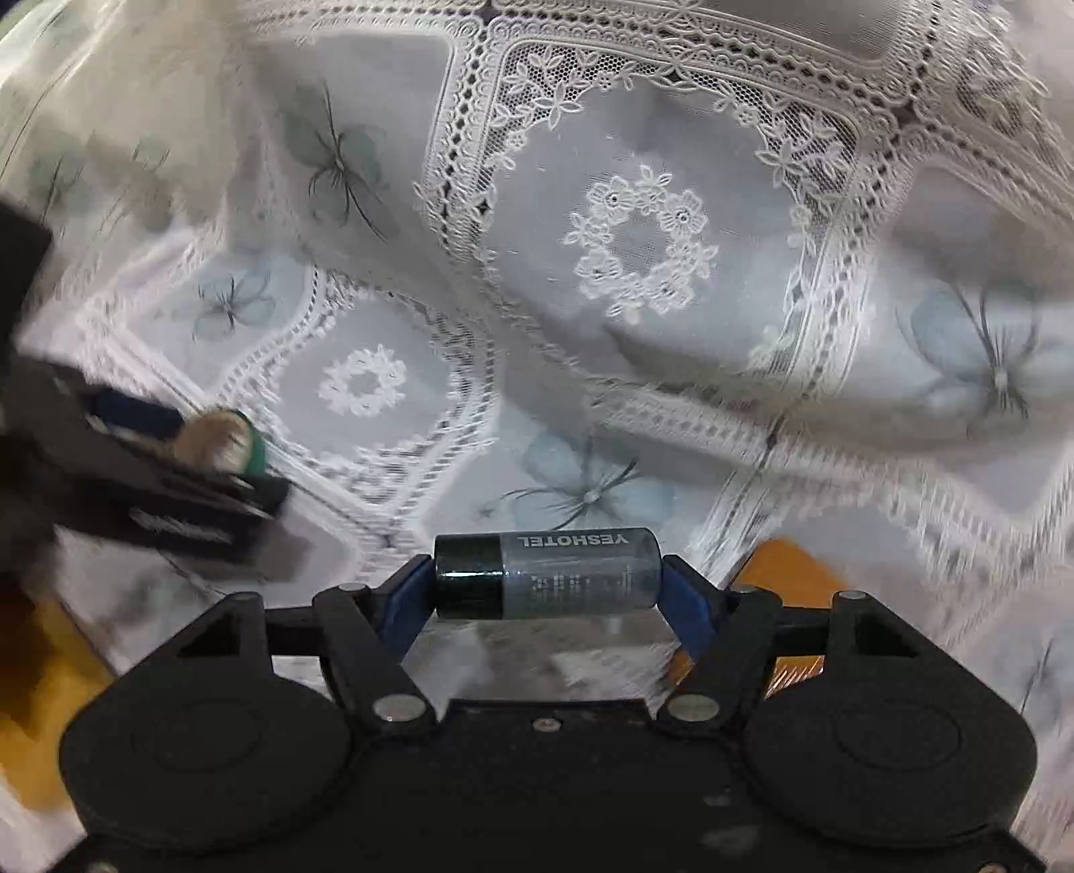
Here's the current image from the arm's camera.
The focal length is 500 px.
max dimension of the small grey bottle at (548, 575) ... 6 centimetres
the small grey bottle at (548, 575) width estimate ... 2 centimetres
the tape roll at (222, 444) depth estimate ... 20 centimetres
